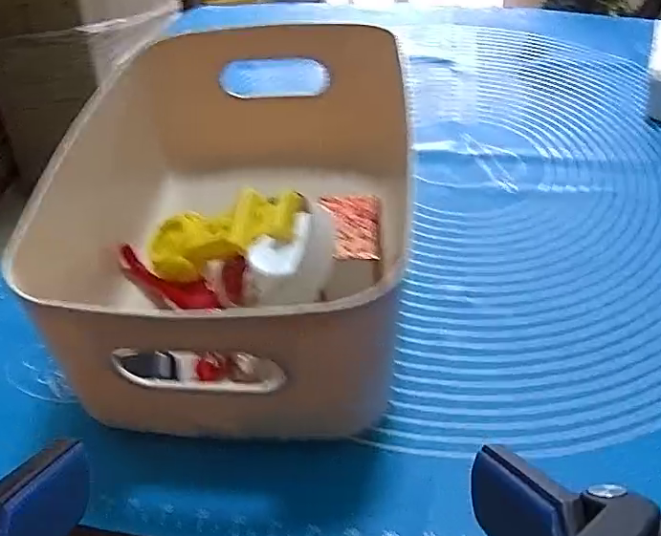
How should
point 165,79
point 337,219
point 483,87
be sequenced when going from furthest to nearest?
1. point 483,87
2. point 165,79
3. point 337,219

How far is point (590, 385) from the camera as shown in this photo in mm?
385

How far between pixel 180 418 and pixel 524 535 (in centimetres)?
26.5

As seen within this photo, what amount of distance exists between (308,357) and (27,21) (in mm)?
1002

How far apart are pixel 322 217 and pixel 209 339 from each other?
123 mm

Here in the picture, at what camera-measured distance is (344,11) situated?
0.787 meters

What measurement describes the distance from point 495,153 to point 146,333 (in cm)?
35.8

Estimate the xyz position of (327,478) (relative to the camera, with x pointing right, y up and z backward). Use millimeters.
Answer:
(-1, -108, -354)

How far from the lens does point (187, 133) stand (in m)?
0.540

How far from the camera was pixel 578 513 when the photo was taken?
0.336 feet

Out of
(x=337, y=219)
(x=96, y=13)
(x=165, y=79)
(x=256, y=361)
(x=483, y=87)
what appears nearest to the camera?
(x=256, y=361)

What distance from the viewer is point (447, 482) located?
1.136 feet

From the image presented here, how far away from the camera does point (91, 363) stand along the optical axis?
0.328m

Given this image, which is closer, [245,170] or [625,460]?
[625,460]

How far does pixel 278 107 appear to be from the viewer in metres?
0.531

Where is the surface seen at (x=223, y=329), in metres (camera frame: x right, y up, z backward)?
(-0.044, -0.025, -0.291)

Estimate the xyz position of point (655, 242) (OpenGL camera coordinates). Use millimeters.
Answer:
(231, 19, -469)

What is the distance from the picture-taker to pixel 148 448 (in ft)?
1.218

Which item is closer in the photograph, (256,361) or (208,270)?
(256,361)

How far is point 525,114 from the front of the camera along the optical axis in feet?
1.970

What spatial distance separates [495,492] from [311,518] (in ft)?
0.749

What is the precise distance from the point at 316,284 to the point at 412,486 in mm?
117

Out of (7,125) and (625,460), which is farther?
(7,125)
